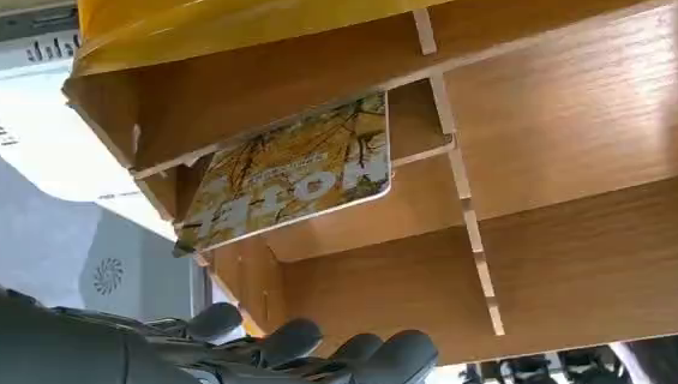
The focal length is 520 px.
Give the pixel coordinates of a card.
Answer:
(293, 172)

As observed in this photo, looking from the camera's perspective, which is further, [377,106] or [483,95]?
[483,95]

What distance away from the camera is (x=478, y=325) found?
0.739 ft

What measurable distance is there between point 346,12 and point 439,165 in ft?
0.351

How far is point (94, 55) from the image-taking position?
0.144m

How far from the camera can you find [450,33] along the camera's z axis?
13.9 cm

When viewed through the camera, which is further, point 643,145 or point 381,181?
point 643,145

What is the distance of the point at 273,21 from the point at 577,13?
7.3 centimetres

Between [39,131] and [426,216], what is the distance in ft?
0.579

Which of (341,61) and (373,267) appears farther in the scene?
(373,267)

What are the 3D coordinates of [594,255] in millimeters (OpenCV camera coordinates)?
(104, 26, 225)

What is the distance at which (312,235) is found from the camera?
9.80 inches

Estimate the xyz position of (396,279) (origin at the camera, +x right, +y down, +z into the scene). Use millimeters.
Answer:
(26, 41, 244)

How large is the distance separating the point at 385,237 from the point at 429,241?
2.0 centimetres

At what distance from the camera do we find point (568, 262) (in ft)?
0.743

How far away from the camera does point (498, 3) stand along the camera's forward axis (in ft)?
0.458

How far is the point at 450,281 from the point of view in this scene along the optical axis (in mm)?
237

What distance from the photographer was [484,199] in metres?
0.236
